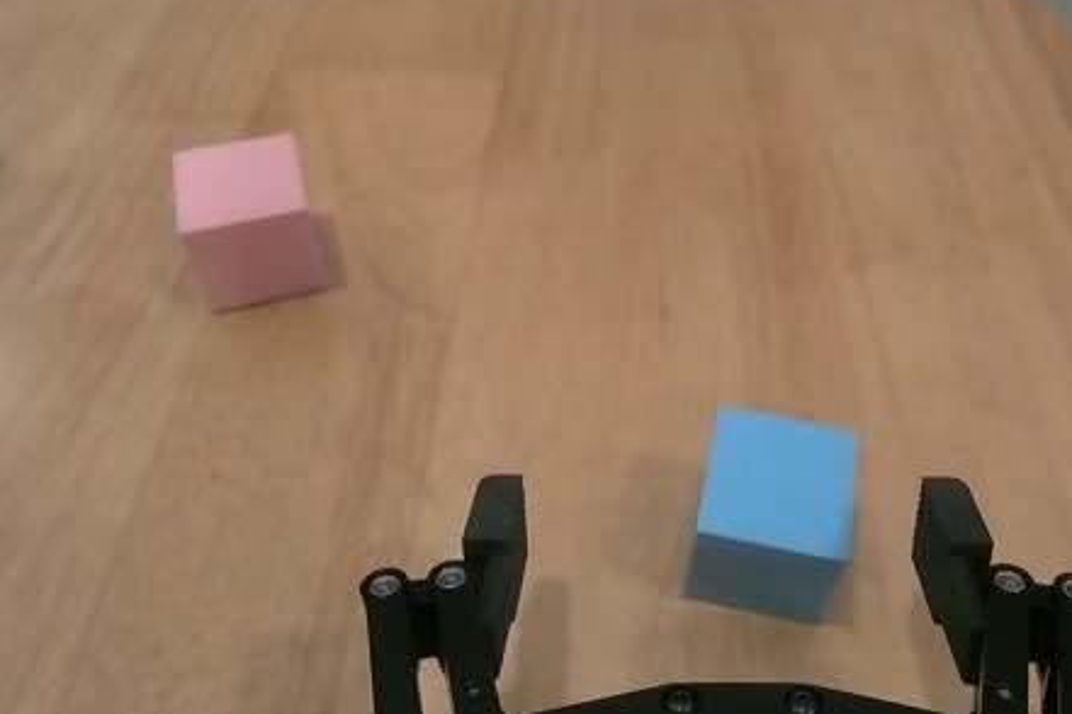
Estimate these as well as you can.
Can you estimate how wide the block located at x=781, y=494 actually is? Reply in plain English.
In reality, the block located at x=781, y=494 is 1.2 inches wide.
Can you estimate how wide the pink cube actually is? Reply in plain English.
In reality, the pink cube is 1.2 inches wide.
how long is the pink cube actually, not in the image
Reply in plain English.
In real life, the pink cube is about 1.6 inches long.
